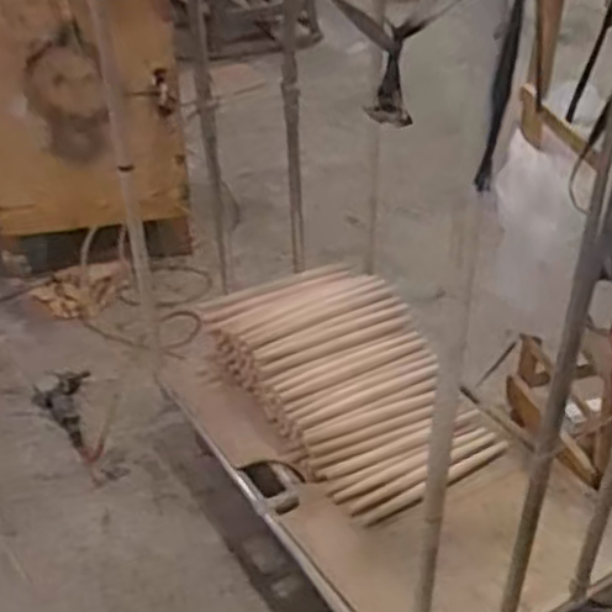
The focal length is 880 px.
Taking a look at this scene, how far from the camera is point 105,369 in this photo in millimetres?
2245

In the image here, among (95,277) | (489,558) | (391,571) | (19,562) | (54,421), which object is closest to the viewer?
(391,571)

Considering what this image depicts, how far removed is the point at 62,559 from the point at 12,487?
0.816 ft

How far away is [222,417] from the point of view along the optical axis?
6.326 feet

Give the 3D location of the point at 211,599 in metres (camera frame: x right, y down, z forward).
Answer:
(-0.189, 0.591, 1.720)

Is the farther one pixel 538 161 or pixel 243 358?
pixel 243 358

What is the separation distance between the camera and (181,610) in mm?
1699

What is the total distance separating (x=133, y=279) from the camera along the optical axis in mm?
2552

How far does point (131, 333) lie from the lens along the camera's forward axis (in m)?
2.33

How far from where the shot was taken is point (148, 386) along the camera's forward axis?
2102 mm

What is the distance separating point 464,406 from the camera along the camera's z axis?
73.20 inches

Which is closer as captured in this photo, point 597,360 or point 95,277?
point 597,360

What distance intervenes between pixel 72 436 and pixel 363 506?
30.96 inches

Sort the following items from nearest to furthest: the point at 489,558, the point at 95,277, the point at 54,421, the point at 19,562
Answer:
the point at 489,558, the point at 19,562, the point at 54,421, the point at 95,277

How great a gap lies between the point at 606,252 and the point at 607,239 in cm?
1.5

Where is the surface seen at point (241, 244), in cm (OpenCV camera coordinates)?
(-21.0, -18.9, 296.8)

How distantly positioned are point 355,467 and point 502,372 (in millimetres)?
556

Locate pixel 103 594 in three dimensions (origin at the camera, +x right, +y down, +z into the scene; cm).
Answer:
(-40.7, 58.3, 173.9)

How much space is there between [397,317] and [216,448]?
49.2cm

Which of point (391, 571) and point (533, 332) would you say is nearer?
point (391, 571)

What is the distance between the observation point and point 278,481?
1.75 m

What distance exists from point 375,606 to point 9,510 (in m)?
0.91

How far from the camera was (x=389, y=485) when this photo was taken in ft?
5.57
